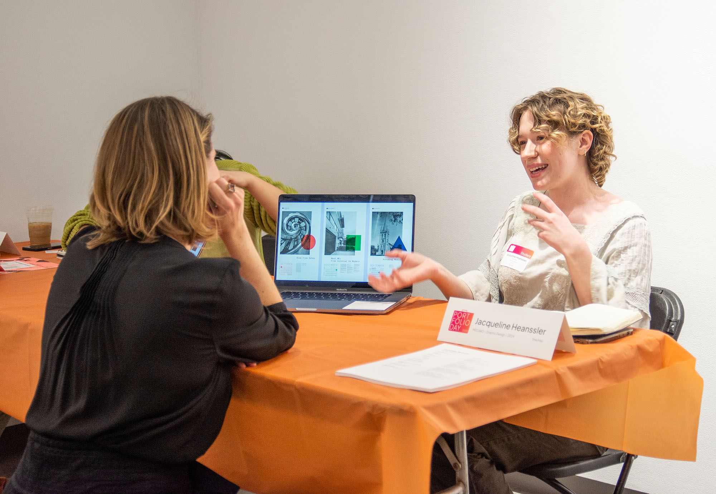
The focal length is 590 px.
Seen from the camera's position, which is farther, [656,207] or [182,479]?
[656,207]

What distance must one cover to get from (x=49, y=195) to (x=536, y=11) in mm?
2520

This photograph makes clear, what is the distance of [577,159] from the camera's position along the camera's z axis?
1.68m

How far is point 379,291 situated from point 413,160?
1167mm

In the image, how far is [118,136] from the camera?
3.30ft

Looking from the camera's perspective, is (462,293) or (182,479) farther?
(462,293)

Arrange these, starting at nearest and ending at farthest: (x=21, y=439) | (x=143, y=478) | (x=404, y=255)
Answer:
1. (x=143, y=478)
2. (x=404, y=255)
3. (x=21, y=439)

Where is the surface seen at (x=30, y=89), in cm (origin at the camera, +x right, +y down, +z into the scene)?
(-163, -78, 292)

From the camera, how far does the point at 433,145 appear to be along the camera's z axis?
2.62 meters

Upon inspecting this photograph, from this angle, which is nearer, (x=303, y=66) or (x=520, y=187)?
(x=520, y=187)

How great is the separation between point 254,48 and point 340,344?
2.53 m

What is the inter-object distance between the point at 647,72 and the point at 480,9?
73cm

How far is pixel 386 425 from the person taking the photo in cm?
86

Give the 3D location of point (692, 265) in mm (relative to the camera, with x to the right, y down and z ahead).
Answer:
(1142, 62, 2002)

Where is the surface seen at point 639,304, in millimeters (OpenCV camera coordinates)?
(690, 142, 1435)

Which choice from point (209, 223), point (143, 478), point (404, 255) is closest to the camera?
point (143, 478)

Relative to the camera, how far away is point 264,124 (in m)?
3.29

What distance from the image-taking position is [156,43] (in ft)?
11.2

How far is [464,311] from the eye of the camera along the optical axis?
1.19m

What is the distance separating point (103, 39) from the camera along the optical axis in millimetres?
3162

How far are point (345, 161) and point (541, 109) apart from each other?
1.40 m

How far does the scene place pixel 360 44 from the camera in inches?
111

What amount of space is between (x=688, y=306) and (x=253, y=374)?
5.43 ft
